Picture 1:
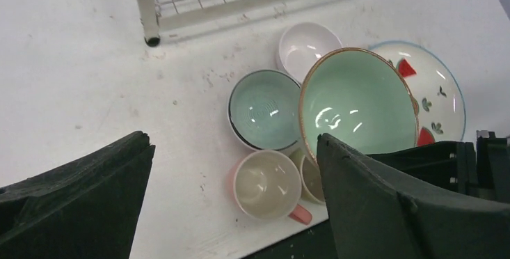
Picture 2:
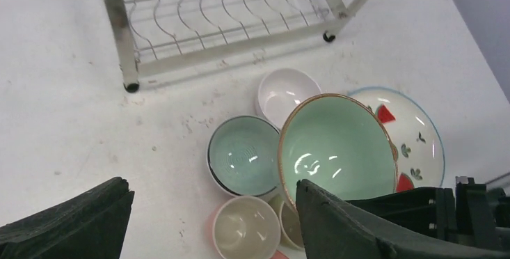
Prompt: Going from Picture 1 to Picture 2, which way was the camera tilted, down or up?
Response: up

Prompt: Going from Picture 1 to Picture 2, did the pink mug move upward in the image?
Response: no

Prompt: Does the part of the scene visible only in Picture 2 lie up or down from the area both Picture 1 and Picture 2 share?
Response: up

